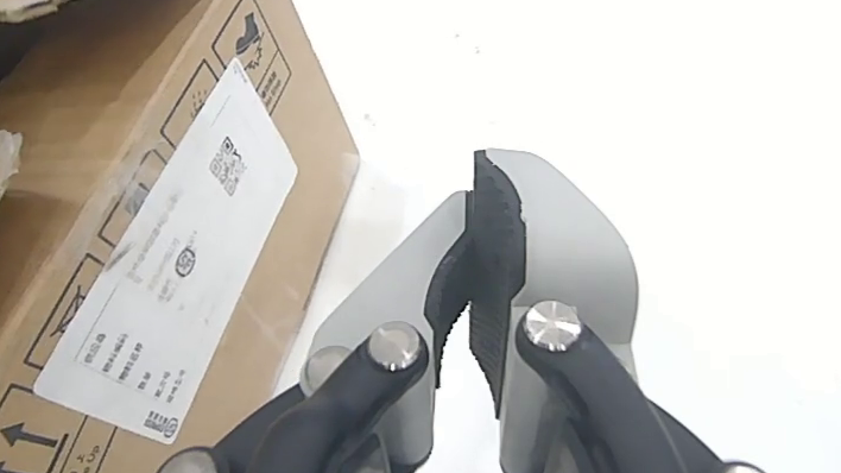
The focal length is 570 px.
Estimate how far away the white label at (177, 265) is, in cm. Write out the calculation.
True size ≈ 12.3 cm
Opposite edges: (100, 421), (262, 97)
Size in pixels = √((262 − 100)² + (421 − 97)²) = 362 px
Distance = focal length × true size ÷ size in pixels = 570 × 12.3 ÷ 362 = 19.4 cm
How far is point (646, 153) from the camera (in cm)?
34.0
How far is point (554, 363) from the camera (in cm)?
8.1
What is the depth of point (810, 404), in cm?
26.0
